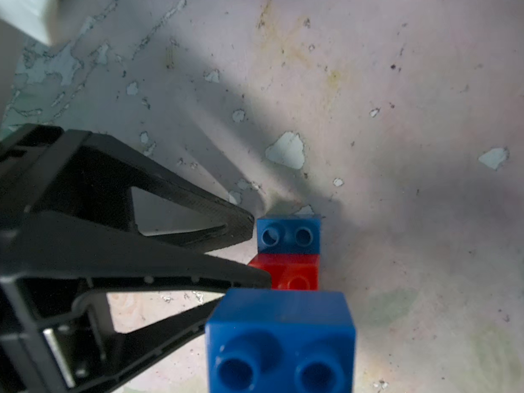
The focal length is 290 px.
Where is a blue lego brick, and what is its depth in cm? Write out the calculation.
Location: (289, 234)
Opposite edges: (257, 235), (320, 235)
Size in the image = 320 - 257 = 63 px
Physical size ≈ 3.1 cm
Depth = focal length * physical size / size in the image = 290 * 3.1 / 63 = 14.3 cm
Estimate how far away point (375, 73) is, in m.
0.142
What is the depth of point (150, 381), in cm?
19.6
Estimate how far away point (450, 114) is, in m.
0.140
